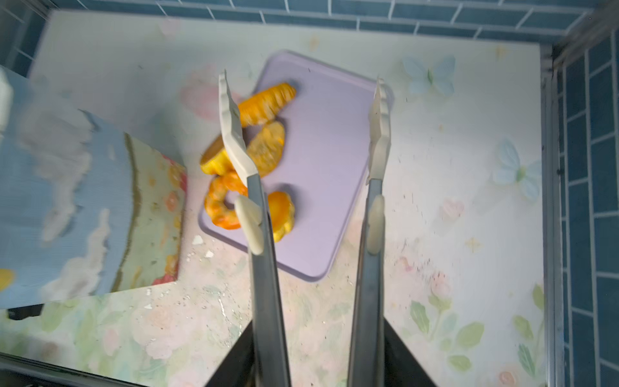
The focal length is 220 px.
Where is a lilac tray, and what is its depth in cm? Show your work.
Position in the image: (319, 172)
Edges: (295, 275), (317, 62)
Size in pixels = √((317 - 295)² + (275 - 62)²) = 214 px
True size ≈ 40.3 cm
Depth = focal length × true size / size in pixels = 220 × 40.3 / 214 = 41.4 cm
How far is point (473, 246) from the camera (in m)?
0.394
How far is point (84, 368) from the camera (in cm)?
40.1
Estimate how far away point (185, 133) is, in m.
0.454
